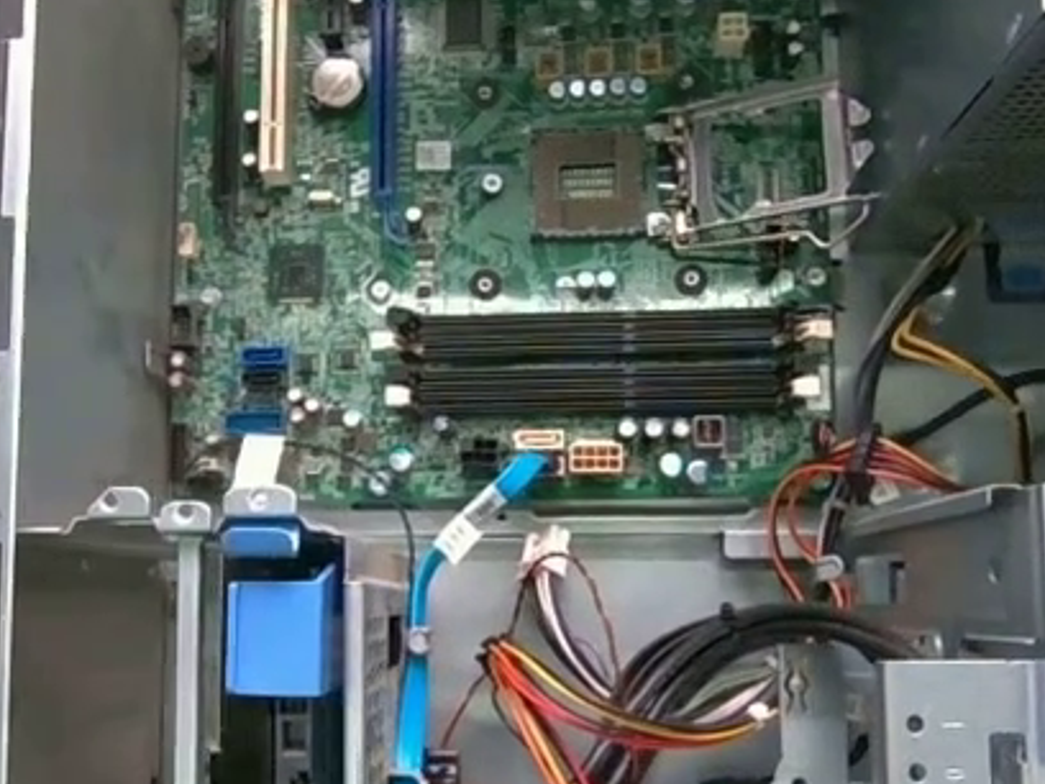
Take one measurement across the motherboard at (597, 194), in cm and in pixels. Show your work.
Physical size: about 24.5 cm
Endpoints: (181, 192), (844, 196)
Size in pixels = sqrt((844 - 181)^2 + (196 - 192)^2) = 663 px
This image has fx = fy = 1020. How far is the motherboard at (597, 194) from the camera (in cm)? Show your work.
Depth = focal length * physical size / size in pixels = 1020 * 24.5 / 663 = 37.7 cm
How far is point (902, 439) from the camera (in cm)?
36.2
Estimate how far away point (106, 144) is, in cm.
34.0
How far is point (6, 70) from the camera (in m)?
0.240
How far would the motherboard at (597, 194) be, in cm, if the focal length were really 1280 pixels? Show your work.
Depth = focal length * physical size / size in pixels = 1280 * 24.5 / 663 = 47.3 cm
